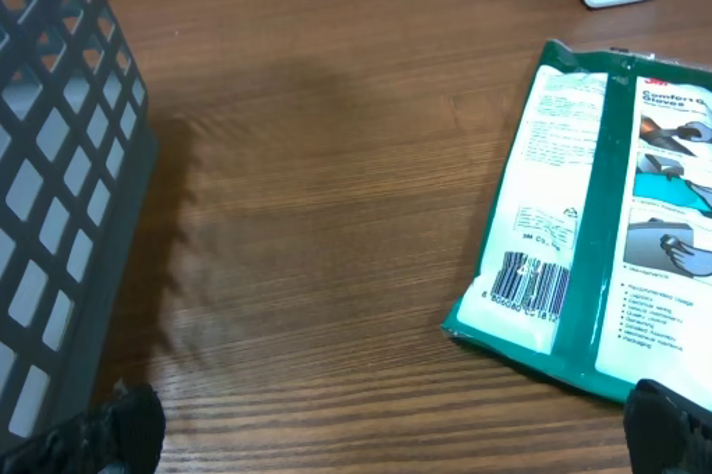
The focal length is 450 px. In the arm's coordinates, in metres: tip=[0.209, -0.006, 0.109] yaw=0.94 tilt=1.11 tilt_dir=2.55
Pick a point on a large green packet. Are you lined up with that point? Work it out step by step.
Large green packet: at (601, 300)
Going straight down, the gripper lands: below the picture
Offset right in the picture ≈ 0.095 m
Offset up in the picture ≈ 0.085 m
Picture right, in the arm's axes = (cos(yaw), sin(yaw)) = (cos(0.94), sin(0.94)) = (0.590, 0.808)
Picture up, in the arm's axes = (-sin(yaw), cos(yaw)) = (-0.808, 0.590)
Move = offset right × picture right + offset up × picture up = 0.095 × (0.590, 0.808) + 0.085 × (-0.808, 0.590) = (-0.013, 0.127) m
New position = tip + move = (0.209, -0.006) + (-0.013, 0.127) = (0.196, 0.121) m
Length of the move = √((-0.013)² + 0.127²) = 0.128 m
Lined up (within 0.02 m)? 0.128 ≥ 0.02, so no
